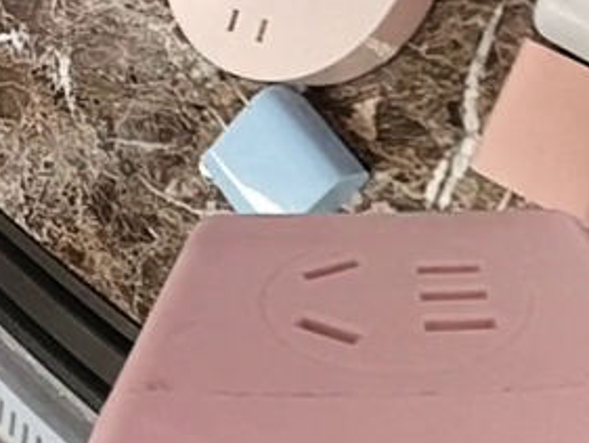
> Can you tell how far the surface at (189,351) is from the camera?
7.2 cm
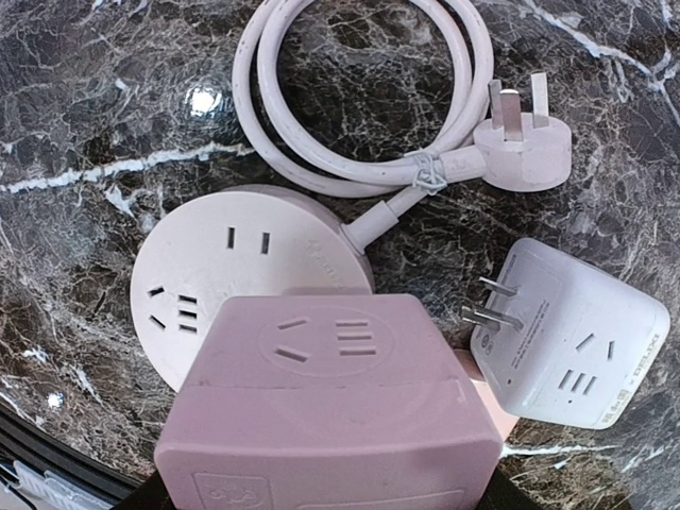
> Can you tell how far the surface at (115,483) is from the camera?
21.2 cm
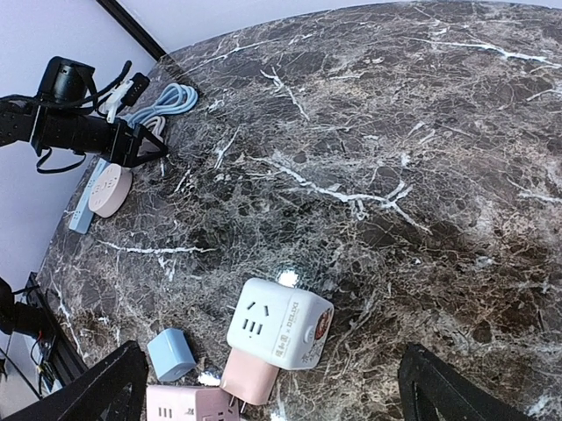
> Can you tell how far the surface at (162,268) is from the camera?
35.6 cm
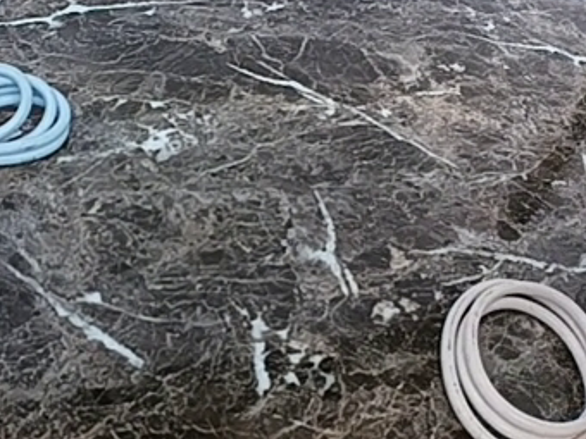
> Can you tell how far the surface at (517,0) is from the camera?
60.1 cm
